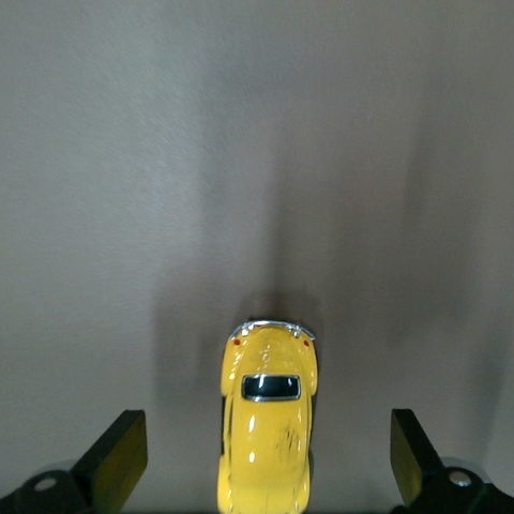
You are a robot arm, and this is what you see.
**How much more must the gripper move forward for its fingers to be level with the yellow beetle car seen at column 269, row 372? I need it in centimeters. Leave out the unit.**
1.3

